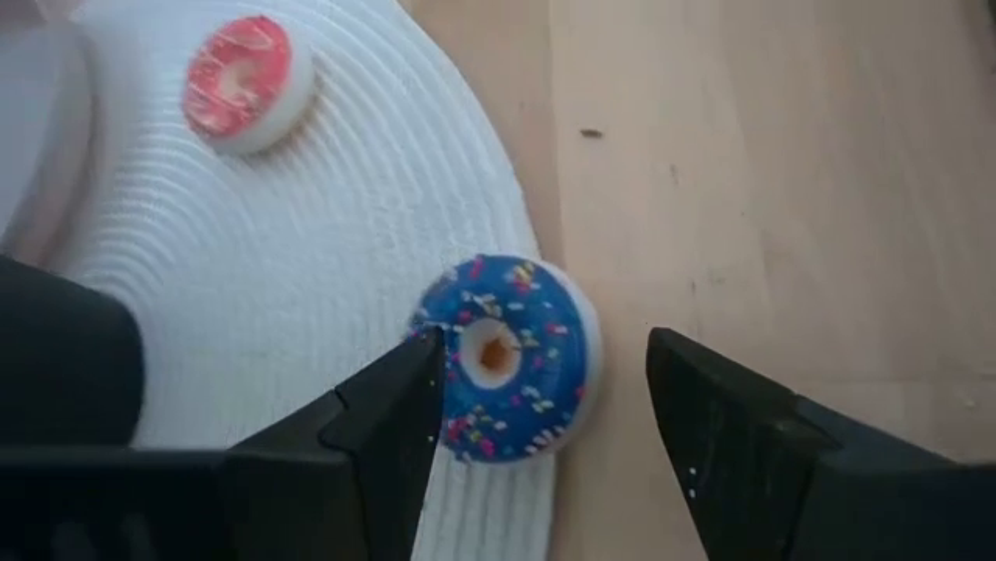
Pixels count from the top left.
Input: How far is the small donut at pixel (514,314) from the tool's pointing line, up or down, in the wrist camera image in centimeters?
Output: up: 0.9 cm
Input: For alignment with the small donut at pixel (514,314), what lateral step should the arm take in centimeters?
Output: left: 0.7 cm
